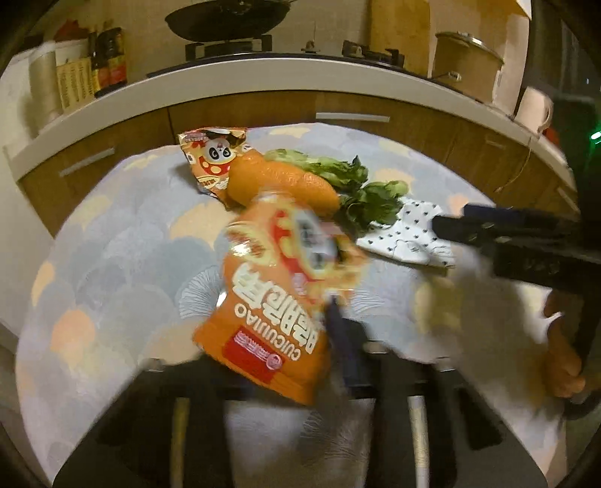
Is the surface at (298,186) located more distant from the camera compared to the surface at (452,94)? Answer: no
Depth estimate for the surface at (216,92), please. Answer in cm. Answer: approx. 25 centimeters
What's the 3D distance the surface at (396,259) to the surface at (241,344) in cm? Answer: approx. 12 centimeters
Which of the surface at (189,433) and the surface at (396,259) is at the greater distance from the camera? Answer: the surface at (396,259)
